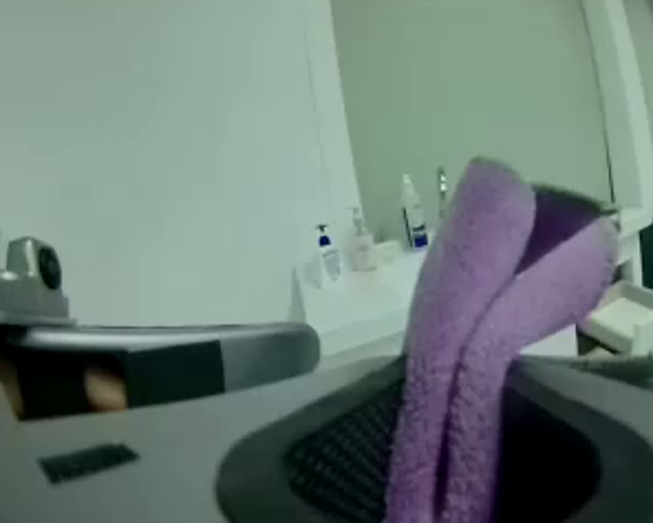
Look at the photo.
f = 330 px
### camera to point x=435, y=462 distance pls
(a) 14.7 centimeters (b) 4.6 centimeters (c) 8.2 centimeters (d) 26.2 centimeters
c

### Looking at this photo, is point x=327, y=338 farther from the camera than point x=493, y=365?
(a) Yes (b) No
a

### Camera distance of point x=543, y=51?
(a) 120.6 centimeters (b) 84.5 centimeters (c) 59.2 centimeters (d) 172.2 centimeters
a

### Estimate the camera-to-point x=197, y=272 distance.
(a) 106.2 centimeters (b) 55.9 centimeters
a

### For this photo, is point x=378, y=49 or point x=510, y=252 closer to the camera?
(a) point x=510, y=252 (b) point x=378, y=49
a

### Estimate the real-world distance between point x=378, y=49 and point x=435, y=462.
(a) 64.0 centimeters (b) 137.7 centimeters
b

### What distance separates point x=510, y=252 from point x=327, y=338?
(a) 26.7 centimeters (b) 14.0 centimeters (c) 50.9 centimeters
c

